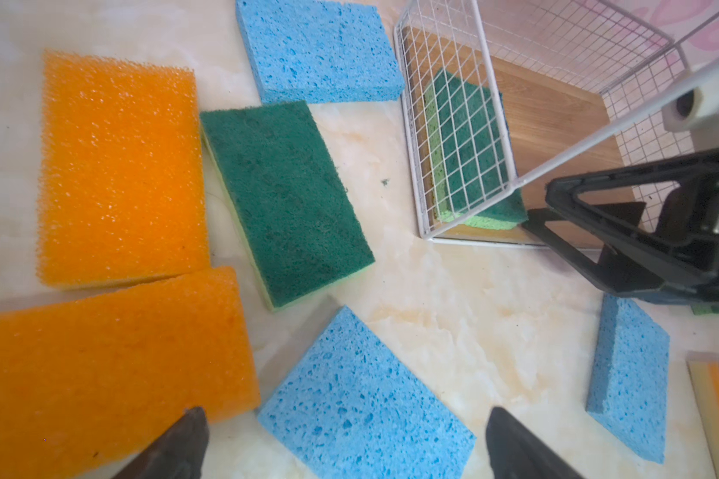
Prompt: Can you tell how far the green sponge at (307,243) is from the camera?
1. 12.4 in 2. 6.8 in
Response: 2

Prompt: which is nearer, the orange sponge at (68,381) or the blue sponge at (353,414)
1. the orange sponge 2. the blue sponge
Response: 1

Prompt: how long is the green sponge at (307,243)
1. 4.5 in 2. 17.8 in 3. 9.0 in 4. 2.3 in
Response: 1

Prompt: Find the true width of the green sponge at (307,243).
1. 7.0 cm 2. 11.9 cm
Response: 1

